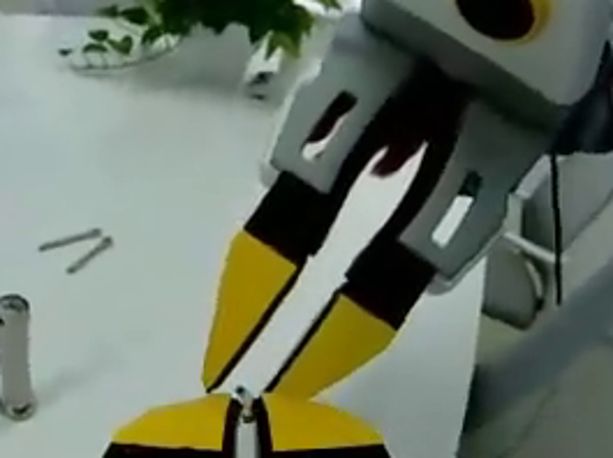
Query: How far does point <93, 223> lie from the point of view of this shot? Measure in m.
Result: 0.348
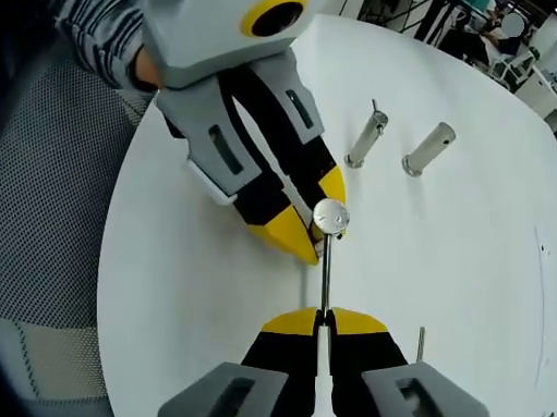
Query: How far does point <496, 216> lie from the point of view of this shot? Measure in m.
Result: 0.197
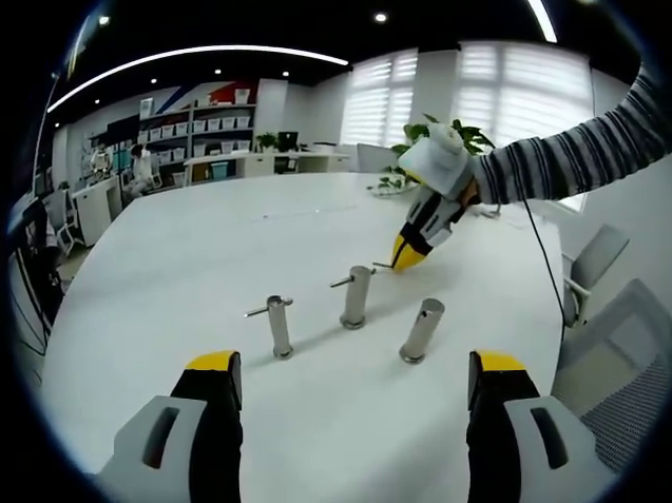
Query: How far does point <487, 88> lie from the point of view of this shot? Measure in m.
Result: 1.559
